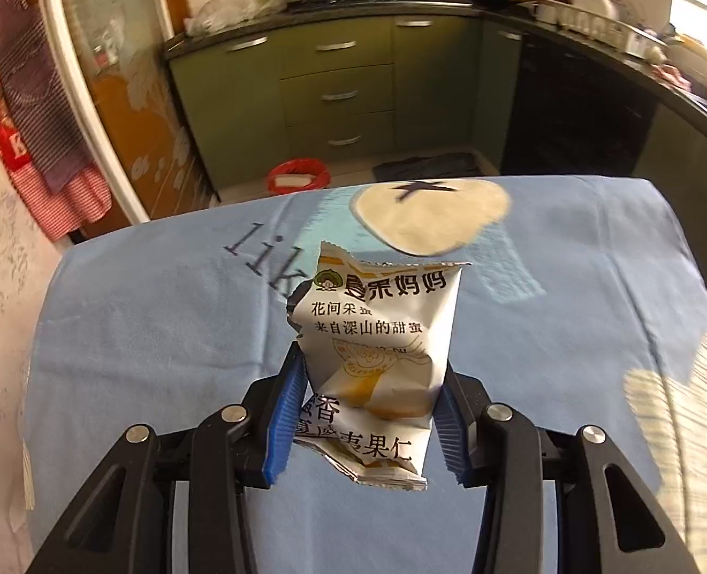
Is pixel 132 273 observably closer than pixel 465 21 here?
Yes

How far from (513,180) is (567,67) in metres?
0.89

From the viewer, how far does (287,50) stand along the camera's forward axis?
0.98 metres

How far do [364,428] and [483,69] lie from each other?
5.007 feet

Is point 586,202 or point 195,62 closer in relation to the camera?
point 586,202

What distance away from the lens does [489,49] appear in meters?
1.01

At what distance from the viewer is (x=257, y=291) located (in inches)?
8.18

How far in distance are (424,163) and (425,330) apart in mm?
1570

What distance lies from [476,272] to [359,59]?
4.006 ft

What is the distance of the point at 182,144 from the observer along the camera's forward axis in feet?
3.60

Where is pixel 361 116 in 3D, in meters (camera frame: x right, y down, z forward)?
(0.031, -0.723, 1.269)

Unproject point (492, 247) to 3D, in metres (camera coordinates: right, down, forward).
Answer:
(0.098, -0.027, 0.215)

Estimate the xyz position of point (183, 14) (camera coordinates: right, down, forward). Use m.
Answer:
(-0.808, -1.247, 0.969)

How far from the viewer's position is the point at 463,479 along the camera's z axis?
67 millimetres

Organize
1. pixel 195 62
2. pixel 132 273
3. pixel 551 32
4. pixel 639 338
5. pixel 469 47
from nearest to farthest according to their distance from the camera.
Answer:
1. pixel 639 338
2. pixel 132 273
3. pixel 551 32
4. pixel 195 62
5. pixel 469 47

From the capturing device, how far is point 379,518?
132mm

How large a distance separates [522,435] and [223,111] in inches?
55.11

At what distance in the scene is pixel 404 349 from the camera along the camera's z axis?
0.312 ft

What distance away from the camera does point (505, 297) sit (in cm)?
20.1

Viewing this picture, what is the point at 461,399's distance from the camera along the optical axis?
0.09m

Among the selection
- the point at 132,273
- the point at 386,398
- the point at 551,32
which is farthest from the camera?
the point at 551,32

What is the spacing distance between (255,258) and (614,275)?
272 mm
